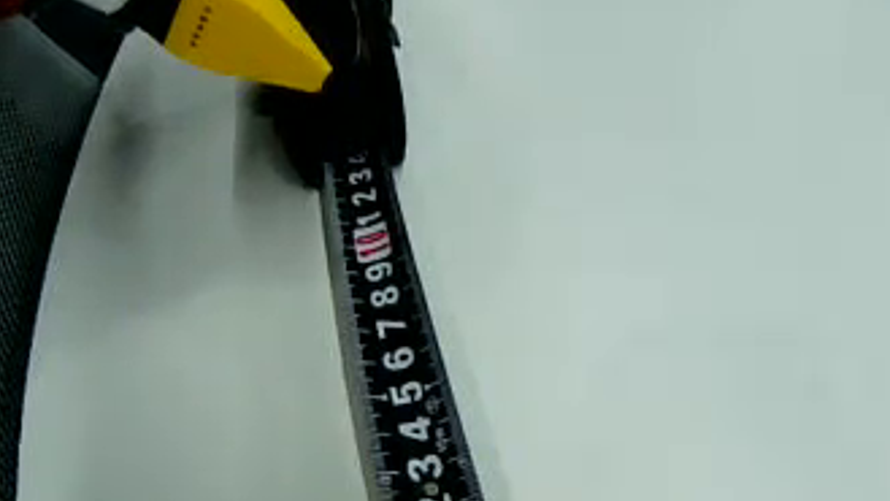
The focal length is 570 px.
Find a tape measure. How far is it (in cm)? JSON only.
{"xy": [426, 486], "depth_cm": 12.5}
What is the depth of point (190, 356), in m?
0.166
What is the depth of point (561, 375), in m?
0.153
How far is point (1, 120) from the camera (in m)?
0.209
